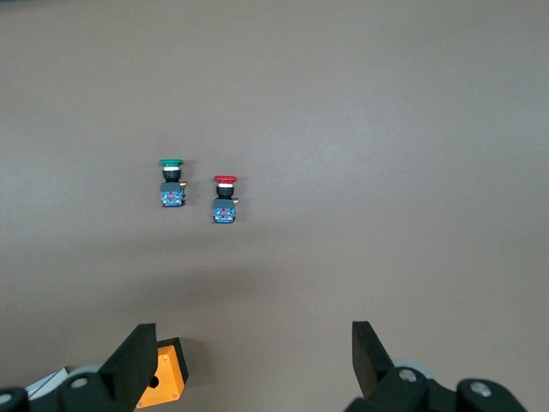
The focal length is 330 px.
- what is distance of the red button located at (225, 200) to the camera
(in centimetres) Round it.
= 55
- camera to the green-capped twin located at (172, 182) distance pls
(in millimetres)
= 550
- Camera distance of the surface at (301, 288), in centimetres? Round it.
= 59
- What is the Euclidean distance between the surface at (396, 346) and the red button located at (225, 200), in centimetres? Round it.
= 40
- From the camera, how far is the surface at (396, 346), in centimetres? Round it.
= 60
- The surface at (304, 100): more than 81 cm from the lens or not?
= no
